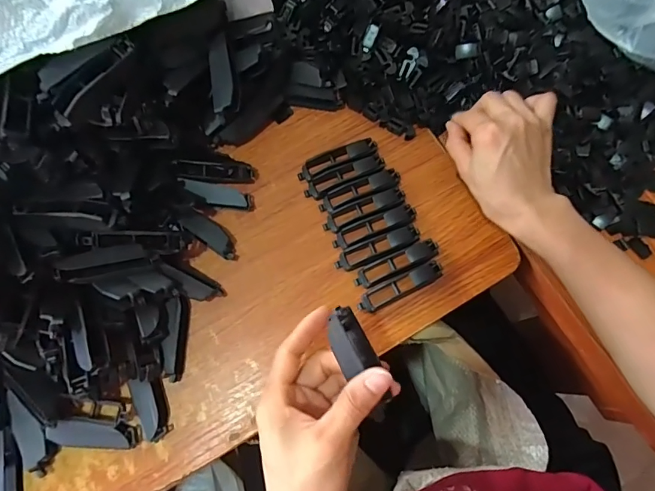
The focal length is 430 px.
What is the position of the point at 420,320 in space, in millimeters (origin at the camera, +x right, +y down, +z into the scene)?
(80, 64, 373)

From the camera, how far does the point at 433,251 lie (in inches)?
14.74

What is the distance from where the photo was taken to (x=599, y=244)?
12.86 inches

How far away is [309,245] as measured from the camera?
0.391 meters

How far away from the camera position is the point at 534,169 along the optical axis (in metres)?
0.341

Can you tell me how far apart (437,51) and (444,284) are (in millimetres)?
216

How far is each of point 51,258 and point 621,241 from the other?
477 millimetres

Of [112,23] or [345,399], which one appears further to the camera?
[112,23]

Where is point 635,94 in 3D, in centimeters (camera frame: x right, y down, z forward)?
(29.4, -14.4, 41.2)

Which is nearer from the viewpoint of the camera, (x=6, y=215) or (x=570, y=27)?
(x=6, y=215)

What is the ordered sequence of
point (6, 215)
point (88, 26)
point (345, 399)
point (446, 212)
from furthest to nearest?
1. point (446, 212)
2. point (6, 215)
3. point (88, 26)
4. point (345, 399)

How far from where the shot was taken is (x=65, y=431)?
0.329m

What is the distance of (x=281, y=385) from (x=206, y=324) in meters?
0.128

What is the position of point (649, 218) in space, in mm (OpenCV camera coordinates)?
(294, -25, 393)

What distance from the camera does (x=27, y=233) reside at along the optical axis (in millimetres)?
322

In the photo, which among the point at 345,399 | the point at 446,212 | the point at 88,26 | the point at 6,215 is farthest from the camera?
the point at 446,212

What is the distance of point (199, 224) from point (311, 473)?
229 millimetres

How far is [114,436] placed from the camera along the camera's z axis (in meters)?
0.332

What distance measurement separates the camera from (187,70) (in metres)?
0.349

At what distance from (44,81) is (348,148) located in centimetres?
23.6

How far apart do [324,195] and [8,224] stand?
24.5 cm

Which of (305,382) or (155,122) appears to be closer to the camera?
(305,382)

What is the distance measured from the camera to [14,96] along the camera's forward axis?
0.974 feet
